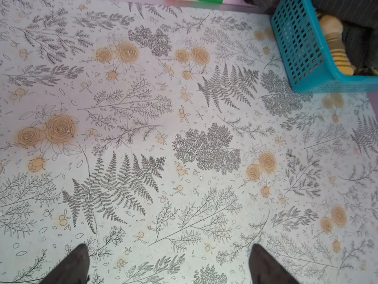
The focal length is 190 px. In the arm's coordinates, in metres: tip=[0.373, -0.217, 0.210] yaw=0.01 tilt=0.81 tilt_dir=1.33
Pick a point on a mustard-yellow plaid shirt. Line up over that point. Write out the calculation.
Mustard-yellow plaid shirt: pixel (334, 44)
Spot straight below the gripper: (133, 226)
Error right in the image ~ 0.323 m
Error up in the image ~ 0.280 m
Image right, in the arm's axes = (cos(yaw), sin(yaw)) = (cos(0.01), sin(0.01)) = (1.000, 0.010)
Image up, in the arm's axes = (-sin(yaw), cos(yaw)) = (-0.010, 1.000)
Move = error right * image right + error up * image up = 0.323 * (1.000, 0.010) + 0.280 * (-0.010, 1.000) = (0.320, 0.283) m
Goal = tip + move = (0.373, -0.217) + (0.320, 0.283) = (0.693, 0.066) m
Distance to move = sqrt(0.320**2 + 0.283**2) = 0.427 m
Lined up to begin with (within 0.02 m)? 0.427 >= 0.02, so no
